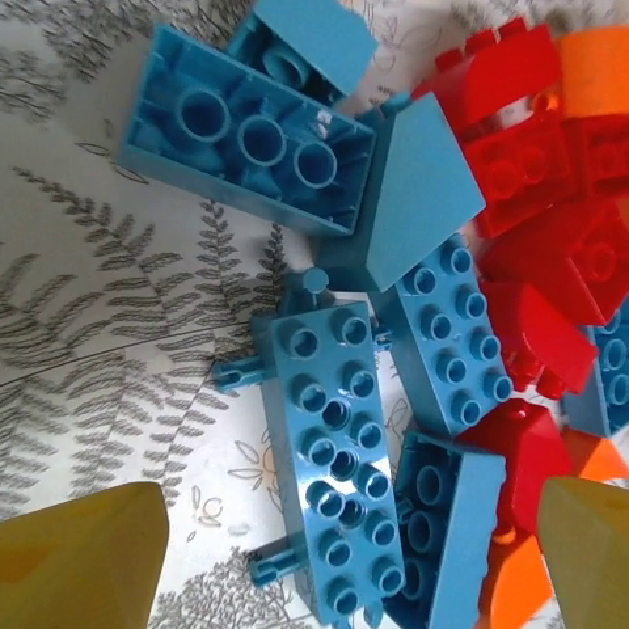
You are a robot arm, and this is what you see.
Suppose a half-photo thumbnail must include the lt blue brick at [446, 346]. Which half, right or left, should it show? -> Right
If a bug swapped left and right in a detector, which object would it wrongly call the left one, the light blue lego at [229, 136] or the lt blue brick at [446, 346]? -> The lt blue brick
